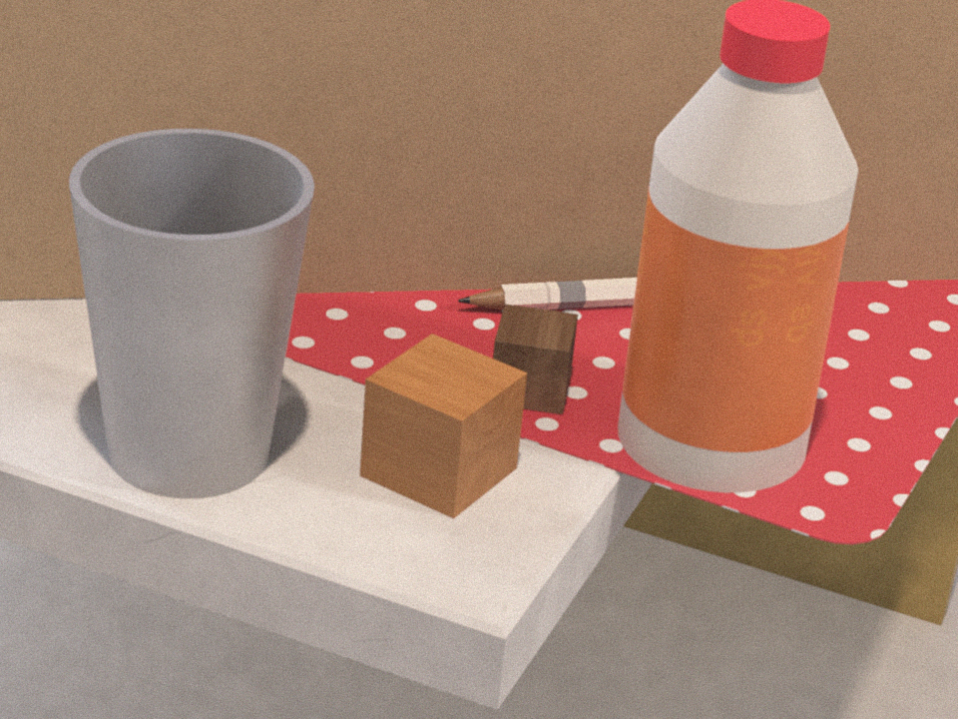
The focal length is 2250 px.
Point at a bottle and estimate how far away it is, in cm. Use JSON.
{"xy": [739, 262], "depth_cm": 65.2}
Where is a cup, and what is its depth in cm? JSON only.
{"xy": [190, 300], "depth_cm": 62.5}
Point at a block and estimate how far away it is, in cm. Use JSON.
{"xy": [442, 424], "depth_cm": 65.8}
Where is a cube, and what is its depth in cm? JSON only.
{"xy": [538, 353], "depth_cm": 71.3}
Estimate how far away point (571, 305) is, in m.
0.780
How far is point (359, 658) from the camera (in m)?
0.653
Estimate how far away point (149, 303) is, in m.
0.627
